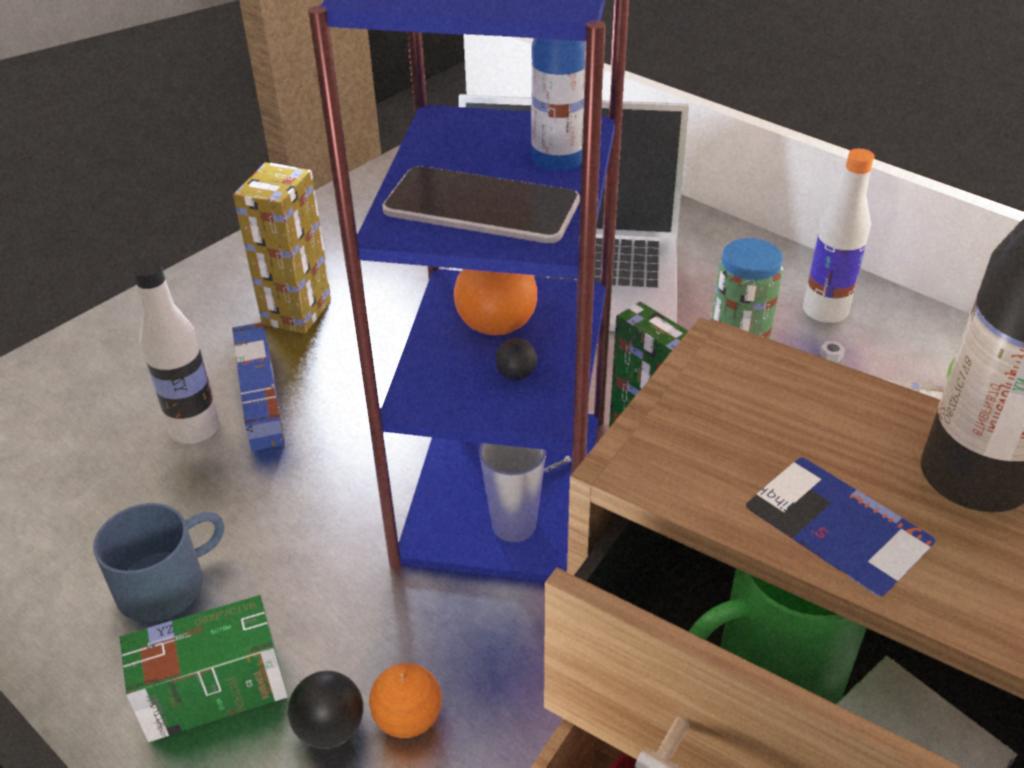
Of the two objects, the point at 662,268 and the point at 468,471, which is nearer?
the point at 468,471

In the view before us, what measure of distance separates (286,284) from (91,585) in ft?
1.456

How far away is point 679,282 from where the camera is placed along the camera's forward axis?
4.807 ft

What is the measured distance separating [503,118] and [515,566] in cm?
44.6

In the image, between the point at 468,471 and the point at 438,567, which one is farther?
the point at 468,471

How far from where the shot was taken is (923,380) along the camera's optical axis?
1.307m

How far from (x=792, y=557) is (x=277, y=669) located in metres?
0.567

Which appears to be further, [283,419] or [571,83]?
[283,419]

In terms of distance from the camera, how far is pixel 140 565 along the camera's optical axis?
3.626ft

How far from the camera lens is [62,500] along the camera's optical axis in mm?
1180

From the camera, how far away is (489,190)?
88.7 centimetres

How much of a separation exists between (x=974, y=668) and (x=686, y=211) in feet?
3.799

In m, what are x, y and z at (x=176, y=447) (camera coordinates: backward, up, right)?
(-1.240, -0.074, -0.392)

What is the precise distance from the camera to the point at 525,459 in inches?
43.11

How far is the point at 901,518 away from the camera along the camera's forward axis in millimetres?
571

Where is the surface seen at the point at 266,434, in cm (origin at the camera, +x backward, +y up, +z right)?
(-122.2, -5.8, -28.3)

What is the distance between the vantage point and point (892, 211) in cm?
140.5
